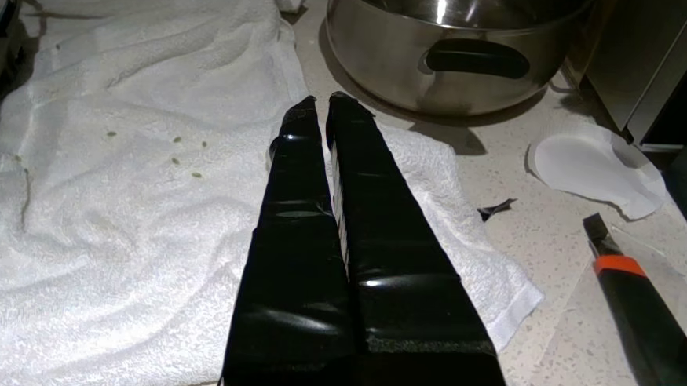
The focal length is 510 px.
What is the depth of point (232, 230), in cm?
38.6
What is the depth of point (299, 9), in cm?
62.8
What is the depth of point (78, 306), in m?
0.342
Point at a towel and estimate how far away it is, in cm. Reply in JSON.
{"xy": [140, 165], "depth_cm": 43.3}
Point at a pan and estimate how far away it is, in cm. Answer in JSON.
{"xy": [460, 7], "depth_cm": 58.3}
